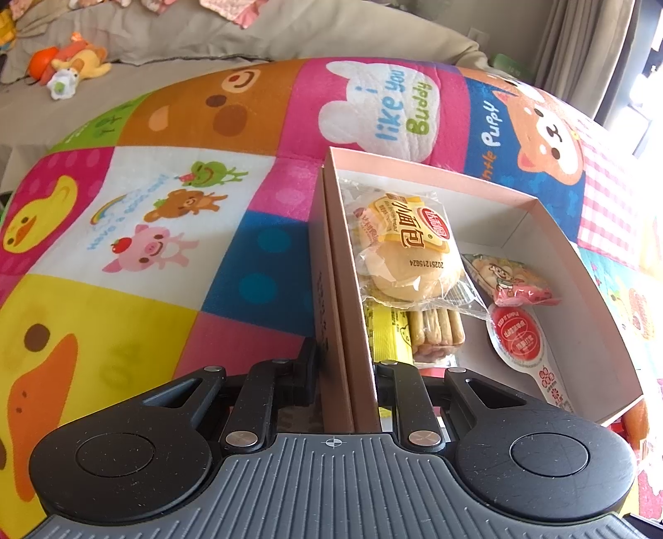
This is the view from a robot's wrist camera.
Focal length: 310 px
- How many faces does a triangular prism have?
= A triangular prism has five faces.
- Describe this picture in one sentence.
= A dark gripper reaches over an open container of packaged snacks resting on a colourful patchwork fabric with cartoon animals.
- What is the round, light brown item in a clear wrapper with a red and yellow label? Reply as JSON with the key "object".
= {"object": "wrapped bread bun"}
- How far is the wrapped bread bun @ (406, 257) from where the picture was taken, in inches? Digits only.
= 6.0
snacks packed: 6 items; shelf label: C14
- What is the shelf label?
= The shelf label is C14.
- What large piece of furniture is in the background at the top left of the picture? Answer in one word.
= Sofa
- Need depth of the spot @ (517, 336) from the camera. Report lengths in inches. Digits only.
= 7.4
